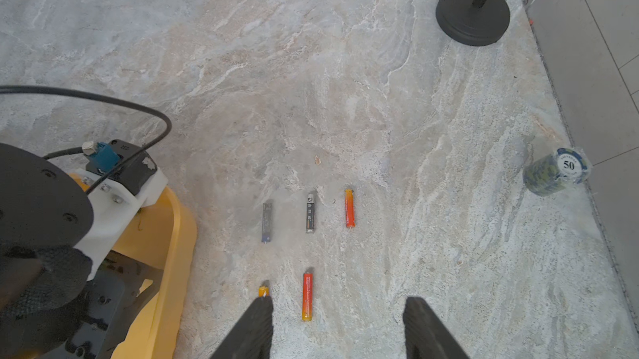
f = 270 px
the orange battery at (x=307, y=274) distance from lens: 29.6 cm
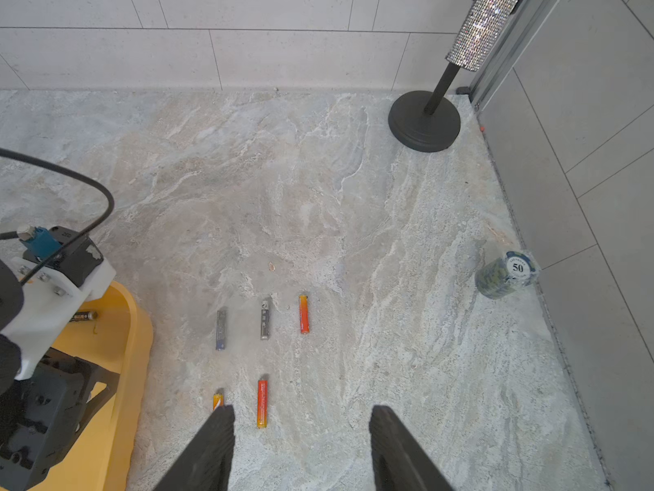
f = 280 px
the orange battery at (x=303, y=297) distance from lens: 33.7 cm
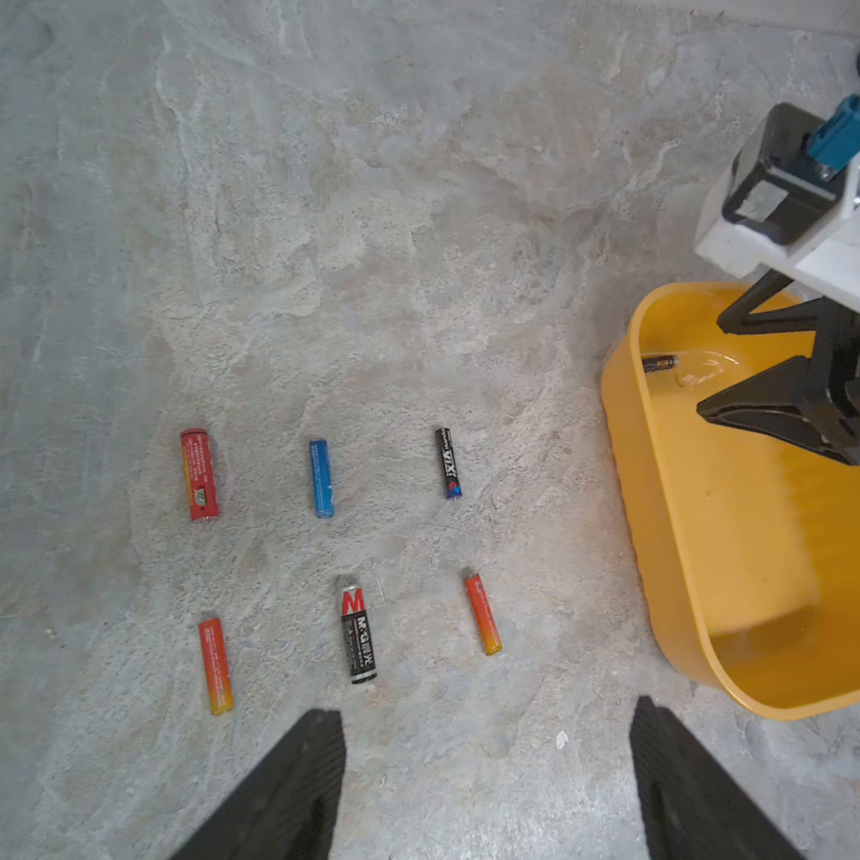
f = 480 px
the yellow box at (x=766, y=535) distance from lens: 34.9 cm
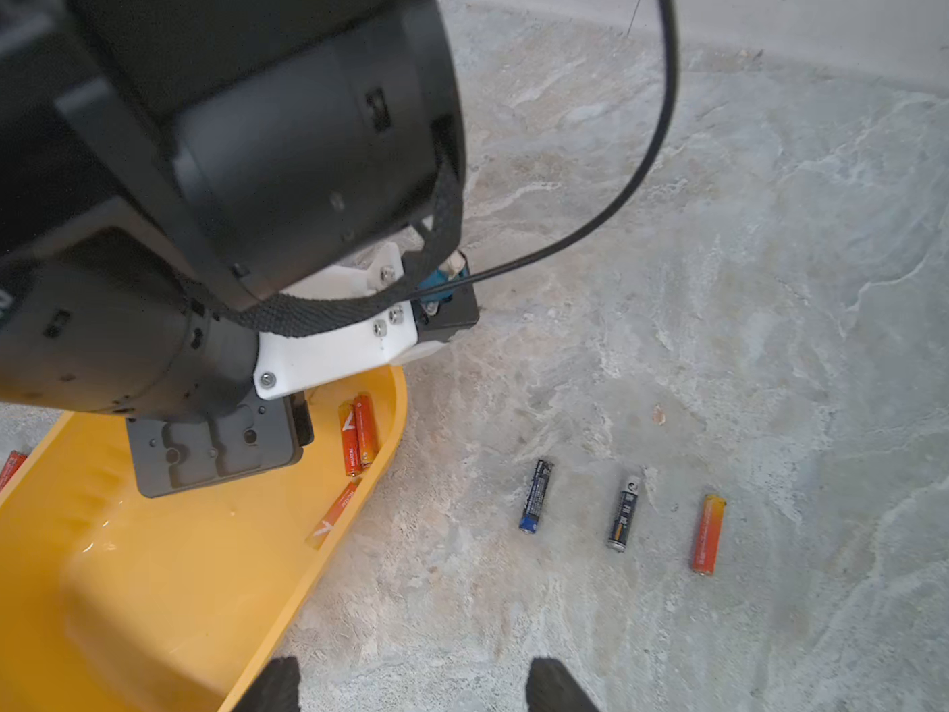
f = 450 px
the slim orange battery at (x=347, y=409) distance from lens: 30.9 cm
